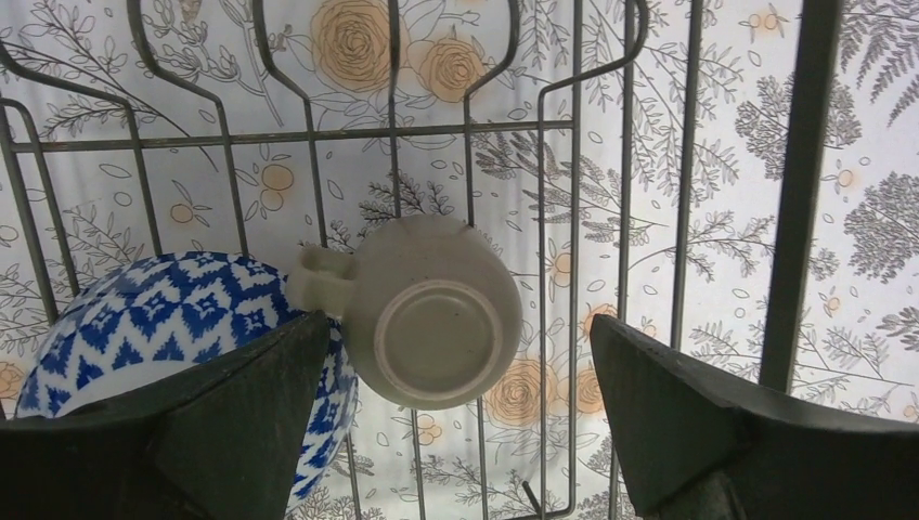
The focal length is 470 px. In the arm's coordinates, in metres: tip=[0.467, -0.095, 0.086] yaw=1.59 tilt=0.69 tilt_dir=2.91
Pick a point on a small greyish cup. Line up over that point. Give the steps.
Small greyish cup: at (435, 315)
Where the gripper would land: (455, 323)
Offset right in the image ≈ -0.007 m
Offset up in the image ≈ 0.005 m
Image right, in the arm's axes = (cos(yaw), sin(yaw)) = (cos(1.59), sin(1.59)) = (-0.019, 1.000)
Image up, in the arm's axes = (-sin(yaw), cos(yaw)) = (-1.000, -0.019)
Move = offset right × image right + offset up × image up = -0.007 × (-0.019, 1.000) + 0.005 × (-1.000, -0.019) = (-0.005, -0.007) m
Goal = tip + move = (0.467, -0.095) + (-0.005, -0.007) = (0.462, -0.102) m
Length of the move = √((-0.005)² + (-0.007)²) = 0.009 m
Lined up to begin with (within 0.02 m)? 0.009 < 0.02, so yes
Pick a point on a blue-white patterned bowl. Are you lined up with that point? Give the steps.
Blue-white patterned bowl: at (163, 315)
Where the gripper would land: (455, 323)
Offset right in the image ≈ -0.090 m
Offset up in the image ≈ 0.004 m
Image right, in the arm's axes = (cos(yaw), sin(yaw)) = (cos(1.59), sin(1.59)) = (-0.019, 1.000)
Image up, in the arm's axes = (-sin(yaw), cos(yaw)) = (-1.000, -0.019)
Move = offset right × image right + offset up × image up = -0.090 × (-0.019, 1.000) + 0.004 × (-1.000, -0.019) = (-0.002, -0.090) m
Goal = tip + move = (0.467, -0.095) + (-0.002, -0.090) = (0.465, -0.185) m
Length of the move = √((-0.002)² + (-0.090)²) = 0.090 m
Lined up (within 0.02 m)? 0.090 ≥ 0.02, so no
